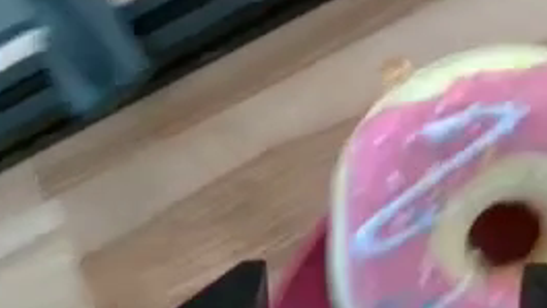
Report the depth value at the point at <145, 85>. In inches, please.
8.3in
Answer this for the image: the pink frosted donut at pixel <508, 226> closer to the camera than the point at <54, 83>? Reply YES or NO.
YES
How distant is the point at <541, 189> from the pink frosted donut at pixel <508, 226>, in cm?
1.2cm
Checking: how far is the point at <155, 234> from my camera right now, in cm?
20.0cm
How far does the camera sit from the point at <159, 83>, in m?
0.210m
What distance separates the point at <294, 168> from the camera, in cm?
19.3cm
